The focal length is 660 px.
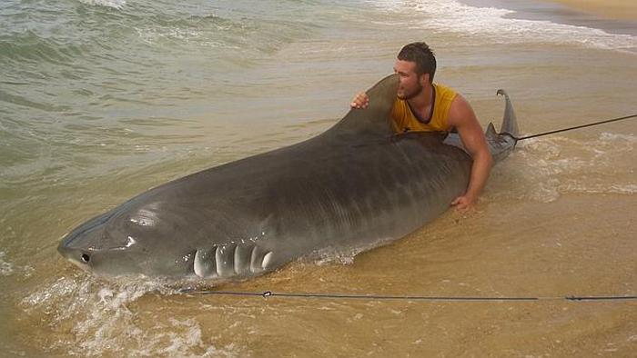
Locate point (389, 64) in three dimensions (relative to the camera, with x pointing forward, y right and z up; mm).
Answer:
(9469, 1030, 1660)

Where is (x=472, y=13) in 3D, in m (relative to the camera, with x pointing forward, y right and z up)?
(18.08, 4.25, 4.57)

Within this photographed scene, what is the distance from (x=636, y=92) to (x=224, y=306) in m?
6.04

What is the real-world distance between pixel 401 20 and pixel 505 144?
12.0m

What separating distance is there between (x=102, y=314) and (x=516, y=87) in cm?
602

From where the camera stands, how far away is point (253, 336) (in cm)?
280

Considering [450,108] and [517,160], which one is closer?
[450,108]

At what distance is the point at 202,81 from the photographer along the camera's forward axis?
853cm

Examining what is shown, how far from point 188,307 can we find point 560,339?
162 cm

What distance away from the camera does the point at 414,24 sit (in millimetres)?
15258

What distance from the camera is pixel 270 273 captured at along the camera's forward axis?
3264mm

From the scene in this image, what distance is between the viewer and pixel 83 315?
291cm

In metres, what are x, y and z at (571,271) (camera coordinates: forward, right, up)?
(3.36, 1.29, -0.47)

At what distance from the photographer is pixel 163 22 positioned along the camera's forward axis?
12992mm

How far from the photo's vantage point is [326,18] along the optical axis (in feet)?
52.7

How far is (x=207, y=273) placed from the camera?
3098mm

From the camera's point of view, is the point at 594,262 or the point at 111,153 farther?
the point at 111,153

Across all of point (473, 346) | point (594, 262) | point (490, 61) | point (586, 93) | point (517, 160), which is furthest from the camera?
point (490, 61)

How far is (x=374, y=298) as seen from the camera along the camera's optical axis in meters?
3.11

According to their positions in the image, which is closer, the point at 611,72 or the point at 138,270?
the point at 138,270

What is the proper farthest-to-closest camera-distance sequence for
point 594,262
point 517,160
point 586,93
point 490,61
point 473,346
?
point 490,61
point 586,93
point 517,160
point 594,262
point 473,346

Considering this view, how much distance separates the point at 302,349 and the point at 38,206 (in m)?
2.29

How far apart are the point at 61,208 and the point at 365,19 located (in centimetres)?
1303
